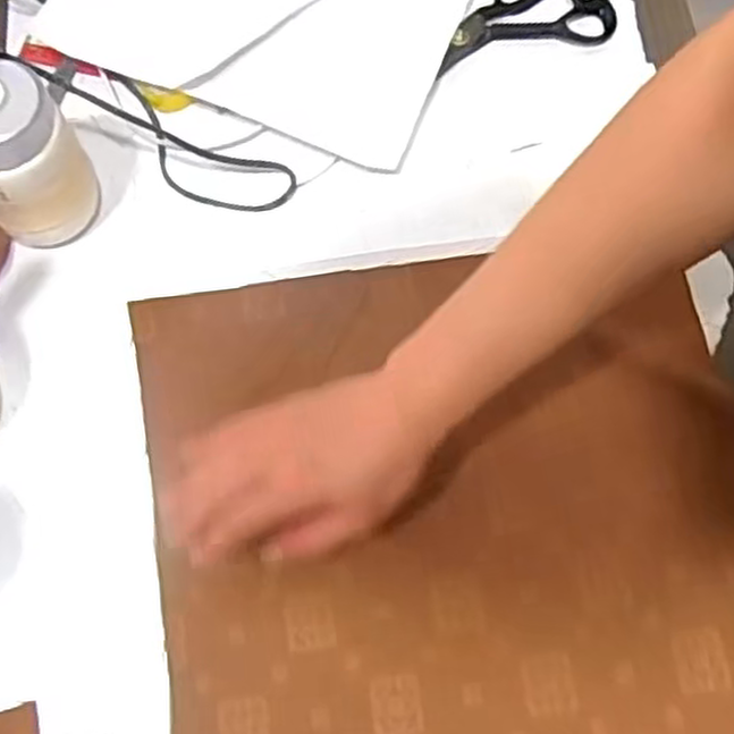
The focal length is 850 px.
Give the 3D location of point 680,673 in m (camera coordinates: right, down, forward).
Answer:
(0.185, 0.181, 0.515)

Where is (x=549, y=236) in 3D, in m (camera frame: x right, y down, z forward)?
(0.086, -0.061, 0.403)

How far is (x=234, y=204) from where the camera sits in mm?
626

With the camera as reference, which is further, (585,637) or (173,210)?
(173,210)

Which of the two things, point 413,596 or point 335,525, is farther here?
point 413,596

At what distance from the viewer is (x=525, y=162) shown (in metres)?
0.64

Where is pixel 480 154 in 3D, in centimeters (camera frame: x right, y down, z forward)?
(8.5, -16.0, 64.2)

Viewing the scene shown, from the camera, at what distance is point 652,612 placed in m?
0.53

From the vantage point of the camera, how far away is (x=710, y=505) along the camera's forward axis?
54.9 centimetres

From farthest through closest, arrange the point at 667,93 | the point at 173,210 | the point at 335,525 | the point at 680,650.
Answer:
the point at 173,210
the point at 680,650
the point at 335,525
the point at 667,93

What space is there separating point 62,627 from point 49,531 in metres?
0.06

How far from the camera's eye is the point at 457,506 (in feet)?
1.80

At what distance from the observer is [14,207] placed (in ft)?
1.80

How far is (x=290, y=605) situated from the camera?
1.723ft

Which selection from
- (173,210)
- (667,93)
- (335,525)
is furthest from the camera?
(173,210)

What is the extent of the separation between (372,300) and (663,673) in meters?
0.29

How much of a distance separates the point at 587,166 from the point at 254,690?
351mm

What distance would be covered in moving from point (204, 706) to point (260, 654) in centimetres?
4.4

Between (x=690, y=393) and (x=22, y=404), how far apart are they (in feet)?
1.46

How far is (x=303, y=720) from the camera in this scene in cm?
50.3

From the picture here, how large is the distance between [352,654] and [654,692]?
0.18 m

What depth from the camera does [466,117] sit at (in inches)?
25.56

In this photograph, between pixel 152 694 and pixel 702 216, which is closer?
pixel 702 216
